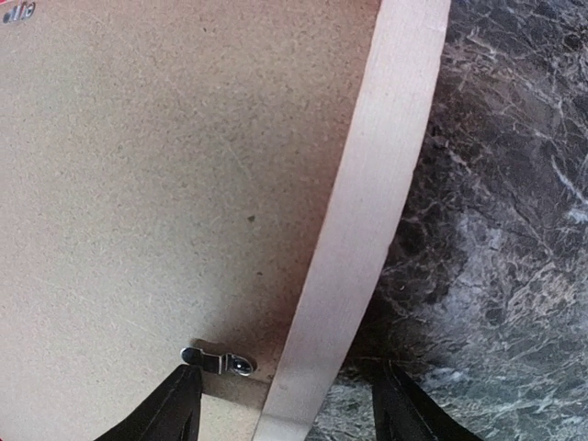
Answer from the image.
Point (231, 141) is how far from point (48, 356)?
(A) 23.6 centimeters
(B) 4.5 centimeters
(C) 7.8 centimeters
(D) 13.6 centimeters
D
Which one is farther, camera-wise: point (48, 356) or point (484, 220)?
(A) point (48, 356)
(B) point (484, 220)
A
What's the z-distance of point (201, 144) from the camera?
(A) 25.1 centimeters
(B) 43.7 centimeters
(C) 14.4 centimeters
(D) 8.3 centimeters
D
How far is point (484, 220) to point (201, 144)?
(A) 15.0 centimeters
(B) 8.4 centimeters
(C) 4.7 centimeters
B
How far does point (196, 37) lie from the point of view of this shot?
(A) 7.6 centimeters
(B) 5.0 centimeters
A
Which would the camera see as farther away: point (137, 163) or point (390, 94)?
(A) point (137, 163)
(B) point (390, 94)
A
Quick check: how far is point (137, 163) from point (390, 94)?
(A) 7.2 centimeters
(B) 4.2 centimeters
A
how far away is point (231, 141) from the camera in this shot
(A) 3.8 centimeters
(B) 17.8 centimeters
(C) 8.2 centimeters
C
